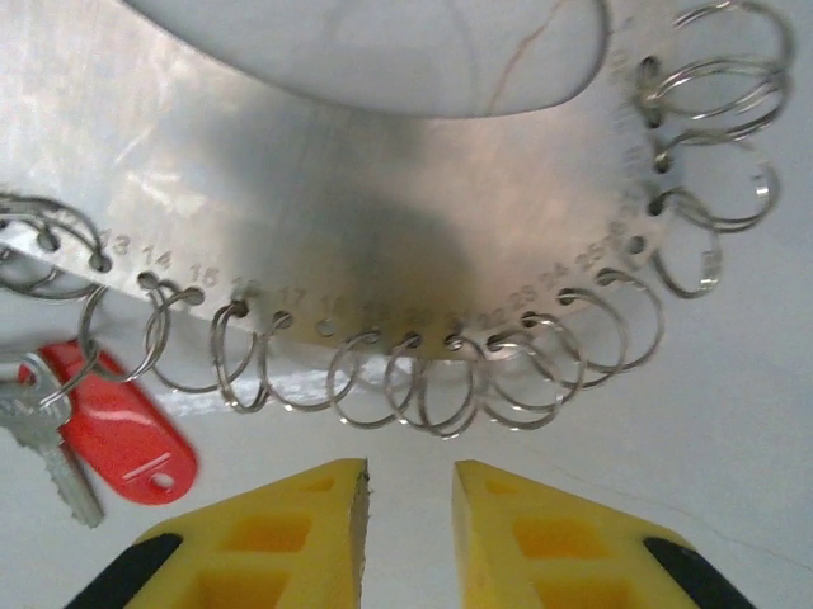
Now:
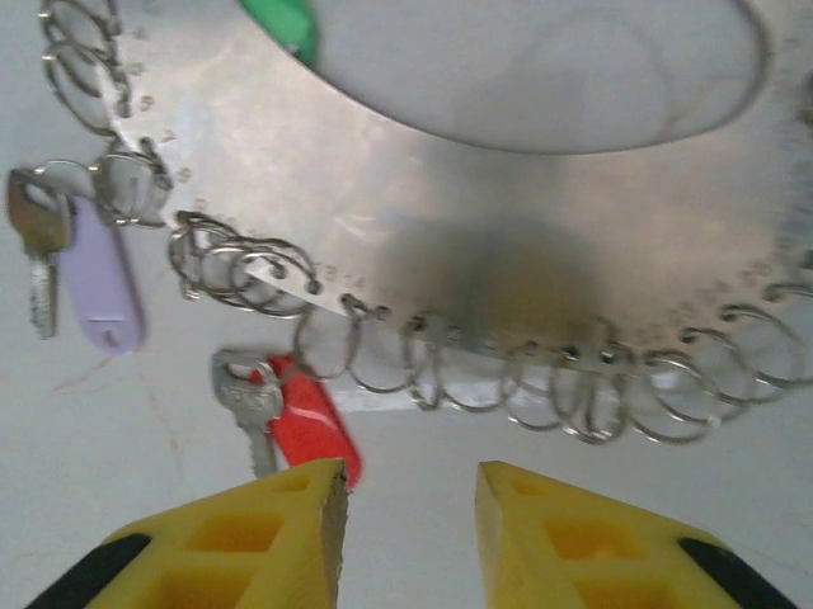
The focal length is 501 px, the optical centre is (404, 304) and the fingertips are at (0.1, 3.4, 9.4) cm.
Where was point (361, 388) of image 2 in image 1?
[176, 387]
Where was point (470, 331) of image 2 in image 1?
[302, 317]
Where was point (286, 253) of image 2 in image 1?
[58, 217]
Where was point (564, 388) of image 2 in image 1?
[401, 379]
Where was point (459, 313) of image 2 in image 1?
[288, 296]
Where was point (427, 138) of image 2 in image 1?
[245, 81]
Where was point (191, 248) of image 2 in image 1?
out of view
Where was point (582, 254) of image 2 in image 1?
[424, 230]
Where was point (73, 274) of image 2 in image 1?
out of view
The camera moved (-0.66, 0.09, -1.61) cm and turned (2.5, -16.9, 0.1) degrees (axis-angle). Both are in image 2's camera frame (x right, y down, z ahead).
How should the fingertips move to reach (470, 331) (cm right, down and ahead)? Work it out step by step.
In image 1: (302, 317)
Lens distortion: small
Corrected for the turn = (302, 317) rotated by (-2.5, 16.9, -0.1) degrees = (451, 339)
Parallax in x = 451 - 470 = -19 px
Pixels from centre = 451 - 404 = 47 px
Depth = (focal length * move right - pixels from centre * move ahead) / parallax = (501 * (-0.66) - 47 * (-1.61)) / (-19) = (-330.66 - (-75.67)) / (-19) = -254.99 / (-19) = 13.4 cm
Right of the camera = (x - centre x) * depth / focal length = (470 - 404) * 13.4 / 501 = 1.8 cm
Down from the camera = (y - centre y) * depth / focal length = (331 - 304) * 13.4 / 501 = 0.7 cm
From the fingertips = (right, down, depth) - fingertips = (1.8, 0.7, 13.4) - (0.1, 3.4, 9.4) = (1.7, -2.7, 4.0) cm
Would closing now pinch that exact spot? no
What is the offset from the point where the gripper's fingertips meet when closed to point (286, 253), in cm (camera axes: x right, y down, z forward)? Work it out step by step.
In image 1: (58, 217)
Lens distortion: too large to triangulate
Estimated depth ~ 13.2 cm
Right of the camera = (x - centre x) * depth / focal length = (286 - 404) * 13.2 / 501 = -3.1 cm
Down from the camera = (y - centre y) * depth / focal length = (253 - 304) * 13.2 / 501 = -1.3 cm
From the fingertips = (right, down, depth) - fingertips = (-3.1, -1.3, 13.2) - (0.1, 3.4, 9.4) = (-3.2, -4.7, 3.8) cm
Would closing now pinch that exact spot? no
